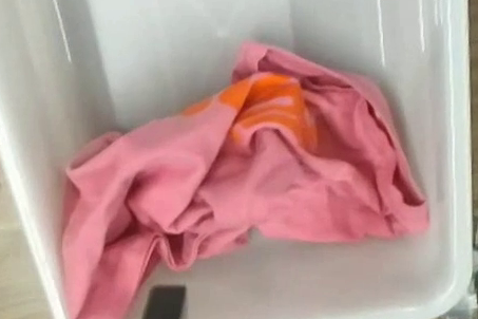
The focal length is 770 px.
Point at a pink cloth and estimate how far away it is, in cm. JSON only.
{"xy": [278, 160], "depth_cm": 49.0}
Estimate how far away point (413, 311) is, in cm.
49.3
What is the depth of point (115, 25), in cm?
51.6
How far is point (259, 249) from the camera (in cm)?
56.4
